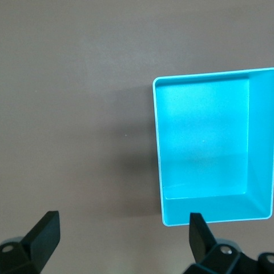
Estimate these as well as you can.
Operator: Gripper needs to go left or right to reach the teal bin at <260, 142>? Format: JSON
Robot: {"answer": "right"}
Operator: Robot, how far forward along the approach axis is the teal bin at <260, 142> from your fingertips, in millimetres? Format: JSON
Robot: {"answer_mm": 327}
